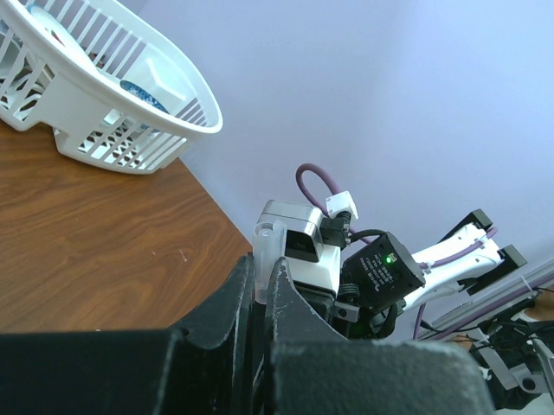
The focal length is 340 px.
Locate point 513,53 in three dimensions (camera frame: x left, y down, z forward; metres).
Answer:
(-0.437, -0.298, 0.631)

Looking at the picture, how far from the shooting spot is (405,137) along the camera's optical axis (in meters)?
0.718

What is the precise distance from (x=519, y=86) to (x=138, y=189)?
744mm

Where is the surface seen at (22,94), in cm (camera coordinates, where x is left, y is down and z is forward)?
(34.1, -15.2, 43.9)

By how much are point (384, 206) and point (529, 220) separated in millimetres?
293

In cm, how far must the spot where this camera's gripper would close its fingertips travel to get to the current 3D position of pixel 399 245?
19.0

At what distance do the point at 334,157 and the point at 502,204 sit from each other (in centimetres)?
36.6

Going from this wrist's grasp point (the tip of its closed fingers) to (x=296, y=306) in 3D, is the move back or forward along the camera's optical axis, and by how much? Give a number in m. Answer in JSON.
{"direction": "back", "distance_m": 0.057}

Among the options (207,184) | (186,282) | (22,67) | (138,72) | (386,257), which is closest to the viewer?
(386,257)

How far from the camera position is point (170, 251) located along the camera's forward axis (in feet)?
1.859

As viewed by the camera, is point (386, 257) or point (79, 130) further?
point (79, 130)

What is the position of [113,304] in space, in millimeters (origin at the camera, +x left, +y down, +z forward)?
(213, 119, 422)

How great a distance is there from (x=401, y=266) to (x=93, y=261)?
381 mm

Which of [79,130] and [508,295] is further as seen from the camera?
[508,295]

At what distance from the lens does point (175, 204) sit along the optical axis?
662 millimetres

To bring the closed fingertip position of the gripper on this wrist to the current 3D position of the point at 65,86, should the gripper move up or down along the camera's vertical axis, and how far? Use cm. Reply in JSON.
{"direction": "up", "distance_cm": 18.2}

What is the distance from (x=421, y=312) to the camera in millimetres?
755

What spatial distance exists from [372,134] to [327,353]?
2.434ft

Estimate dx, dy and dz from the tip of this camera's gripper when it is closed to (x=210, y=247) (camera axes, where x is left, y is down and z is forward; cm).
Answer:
(13.3, 4.9, 51.8)

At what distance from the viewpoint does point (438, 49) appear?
0.661m

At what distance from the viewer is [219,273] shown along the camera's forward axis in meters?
0.637

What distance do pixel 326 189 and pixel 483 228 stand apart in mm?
375

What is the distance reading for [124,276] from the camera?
0.461 m

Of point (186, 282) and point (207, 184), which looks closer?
point (186, 282)

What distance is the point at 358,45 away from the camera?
69.7cm

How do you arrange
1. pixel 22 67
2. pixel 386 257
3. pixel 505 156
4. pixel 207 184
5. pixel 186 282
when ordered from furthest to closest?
pixel 207 184 > pixel 505 156 > pixel 186 282 > pixel 22 67 > pixel 386 257

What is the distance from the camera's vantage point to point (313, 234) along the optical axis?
22.1cm
